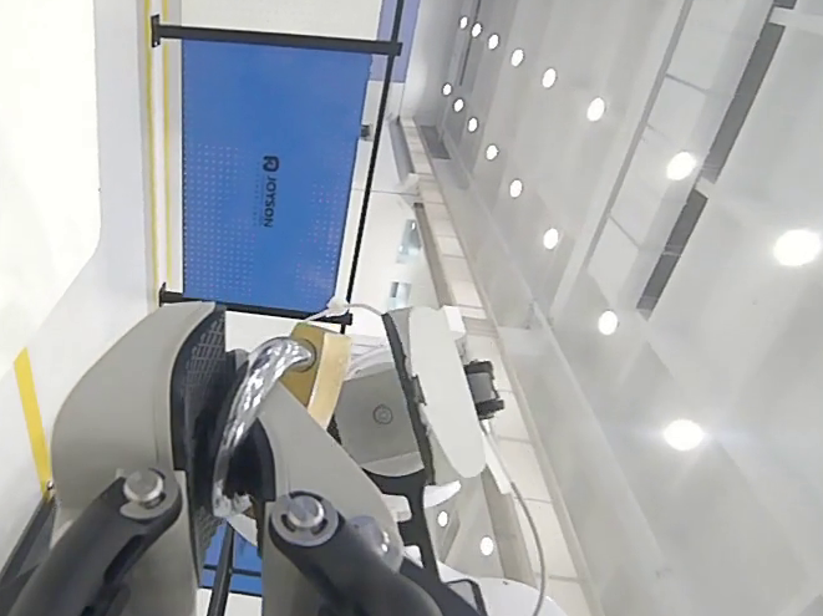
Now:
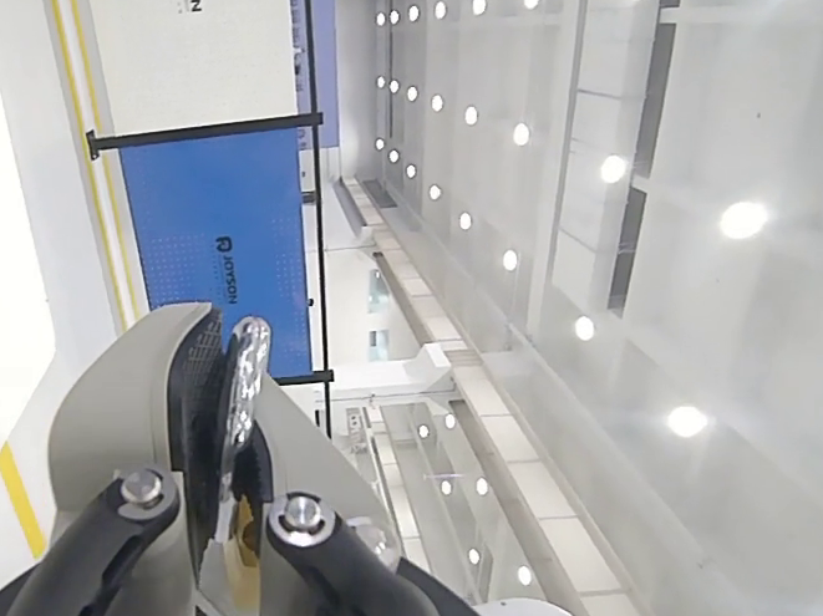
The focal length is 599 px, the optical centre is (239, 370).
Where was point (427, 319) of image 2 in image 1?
[453, 281]
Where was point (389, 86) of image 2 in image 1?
[471, 28]
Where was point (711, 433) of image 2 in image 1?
[704, 450]
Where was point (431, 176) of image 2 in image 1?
[492, 133]
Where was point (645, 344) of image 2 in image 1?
[663, 350]
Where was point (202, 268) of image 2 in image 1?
[243, 184]
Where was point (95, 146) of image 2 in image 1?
[158, 32]
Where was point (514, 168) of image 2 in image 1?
[580, 143]
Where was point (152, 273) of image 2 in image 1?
[192, 179]
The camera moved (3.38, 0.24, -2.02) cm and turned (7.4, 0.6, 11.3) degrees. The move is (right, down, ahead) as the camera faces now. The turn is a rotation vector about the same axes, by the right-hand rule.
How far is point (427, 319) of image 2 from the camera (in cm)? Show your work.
In image 1: (453, 281)
Lens distortion: small
Corrected for the turn = (453, 281) rotated by (-7.4, -0.6, -11.3) degrees = (429, 320)
Disparity in x = 429 − 427 = 2 px, too small to triangulate
Estimated depth ≈ 1094.7 cm
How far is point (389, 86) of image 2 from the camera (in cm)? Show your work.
In image 1: (471, 28)
Lens distortion: too large to triangulate
Estimated depth ≈ 1120.4 cm
